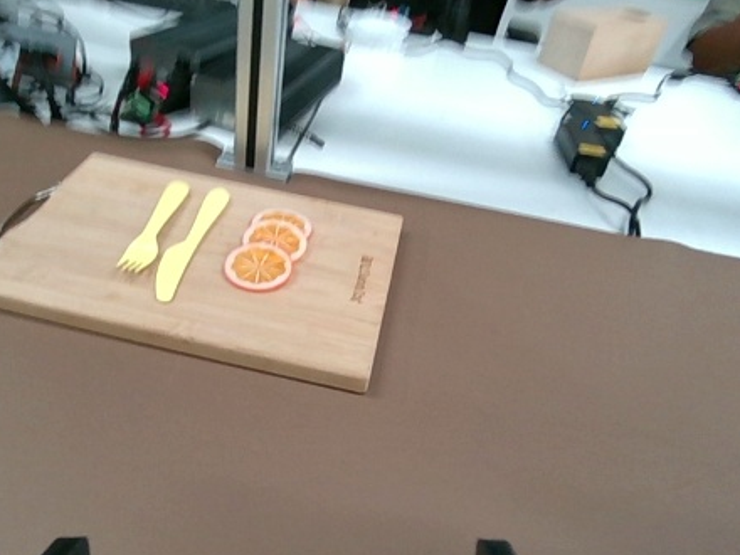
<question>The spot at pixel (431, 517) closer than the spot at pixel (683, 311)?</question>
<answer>yes</answer>
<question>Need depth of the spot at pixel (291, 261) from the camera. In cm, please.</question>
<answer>56 cm</answer>
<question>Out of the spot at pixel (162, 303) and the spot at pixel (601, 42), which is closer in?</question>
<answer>the spot at pixel (162, 303)</answer>
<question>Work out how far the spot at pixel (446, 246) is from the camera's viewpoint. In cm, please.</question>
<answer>65 cm</answer>
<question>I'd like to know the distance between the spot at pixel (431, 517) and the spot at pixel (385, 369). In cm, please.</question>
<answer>13 cm</answer>
